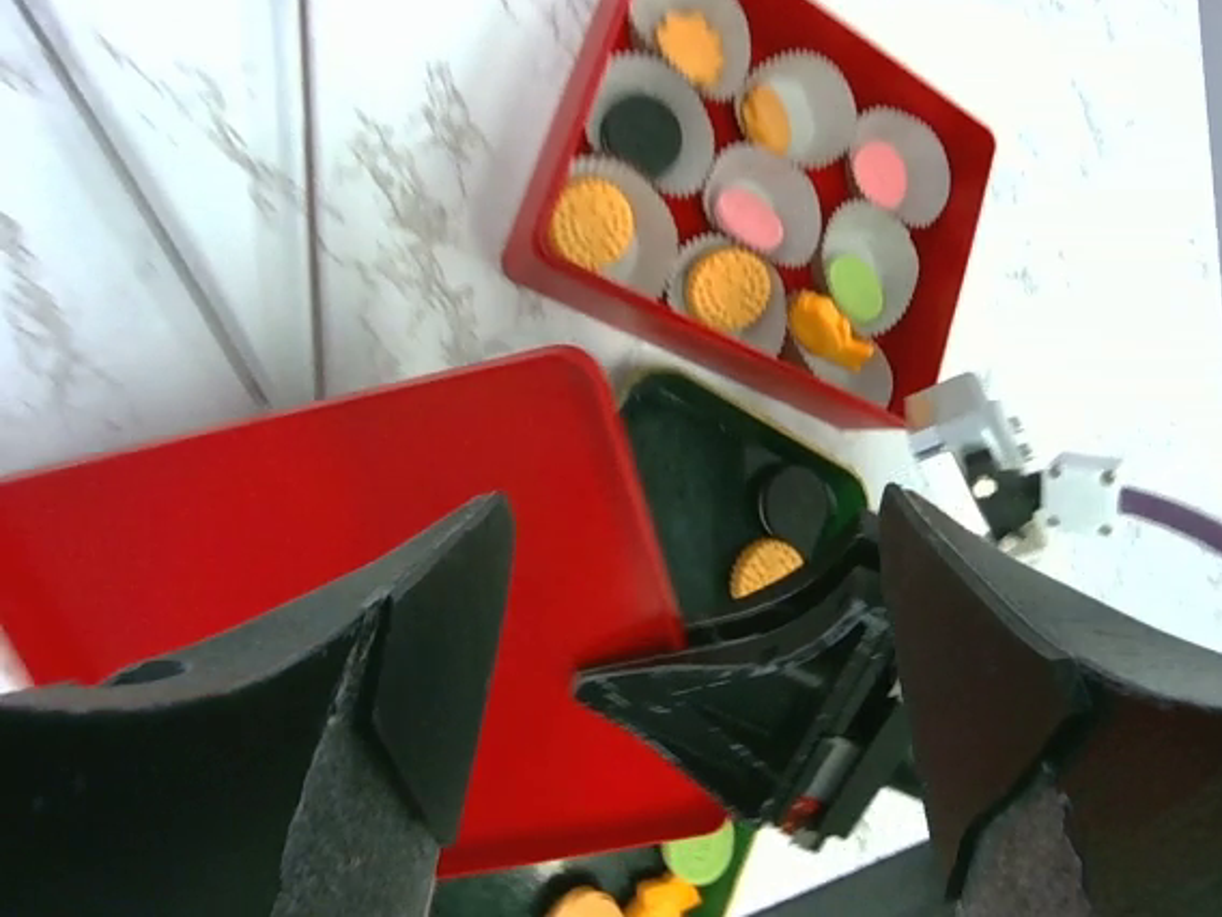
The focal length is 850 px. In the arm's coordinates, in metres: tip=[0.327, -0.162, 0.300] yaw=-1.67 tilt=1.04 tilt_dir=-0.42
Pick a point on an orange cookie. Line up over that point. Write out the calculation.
Orange cookie: at (728, 280)
Where the gripper would land: (408, 483)
Error right in the picture ≈ 0.162 m
Error up in the picture ≈ 0.110 m
Picture right, in the arm's axes = (cos(yaw), sin(yaw)) = (cos(-1.67), sin(-1.67)) = (-0.099, -0.995)
Picture up, in the arm's axes = (-sin(yaw), cos(yaw)) = (0.995, -0.099)
Move = error right × picture right + error up × picture up = 0.162 × (-0.099, -0.995) + 0.110 × (0.995, -0.099) = (0.093, -0.172) m
New position = tip + move = (0.327, -0.162) + (0.093, -0.172) = (0.420, -0.334) m
Length of the move = √(0.093² + (-0.172)²) = 0.196 m
Lined up to begin with (within 0.02 m)? 0.196 ≥ 0.02, so no
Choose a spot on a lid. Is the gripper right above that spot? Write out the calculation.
Lid: at (140, 552)
Where the gripper would land: (408, 483)
Error right in the picture ≈ -0.101 m
Error up in the picture ≈ -0.022 m
Picture right, in the arm's axes = (cos(yaw), sin(yaw)) = (cos(-1.67), sin(-1.67)) = (-0.099, -0.995)
Picture up, in the arm's axes = (-sin(yaw), cos(yaw)) = (0.995, -0.099)
Move = error right × picture right + error up × picture up = -0.101 × (-0.099, -0.995) + (-0.022) × (0.995, -0.099) = (-0.012, 0.103) m
New position = tip + move = (0.327, -0.162) + (-0.012, 0.103) = (0.315, -0.059) m
Length of the move = √((-0.012)² + 0.103²) = 0.104 m
Lined up (within 0.02 m)? 0.104 ≥ 0.02, so no
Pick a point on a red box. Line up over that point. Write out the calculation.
Red box: at (786, 22)
Where the gripper would land: (408, 483)
Error right in the picture ≈ 0.189 m
Error up in the picture ≈ 0.257 m
Picture right, in the arm's axes = (cos(yaw), sin(yaw)) = (cos(-1.67), sin(-1.67)) = (-0.099, -0.995)
Picture up, in the arm's axes = (-sin(yaw), cos(yaw)) = (0.995, -0.099)
Move = error right × picture right + error up × picture up = 0.189 × (-0.099, -0.995) + 0.257 × (0.995, -0.099) = (0.237, -0.213) m
New position = tip + move = (0.327, -0.162) + (0.237, -0.213) = (0.564, -0.375) m
Length of the move = √(0.237² + (-0.213)²) = 0.319 m
Lined up to begin with (within 0.02 m)? 0.319 ≥ 0.02, so no
